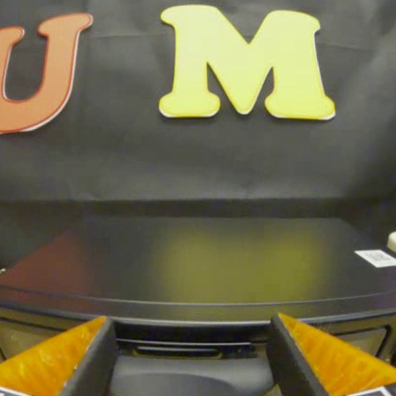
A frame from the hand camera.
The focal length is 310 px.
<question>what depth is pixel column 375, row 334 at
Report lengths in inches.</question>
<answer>5.4 inches.</answer>
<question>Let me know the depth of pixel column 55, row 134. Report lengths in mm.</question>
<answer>I'd estimate 517 millimetres.</answer>
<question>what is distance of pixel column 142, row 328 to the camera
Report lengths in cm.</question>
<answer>14.0 centimetres.</answer>
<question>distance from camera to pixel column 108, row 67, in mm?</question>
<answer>That's 519 millimetres.</answer>
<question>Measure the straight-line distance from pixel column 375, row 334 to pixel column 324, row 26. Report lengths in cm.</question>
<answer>About 67.0 centimetres.</answer>
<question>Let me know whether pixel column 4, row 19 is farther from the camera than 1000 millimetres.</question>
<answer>no</answer>
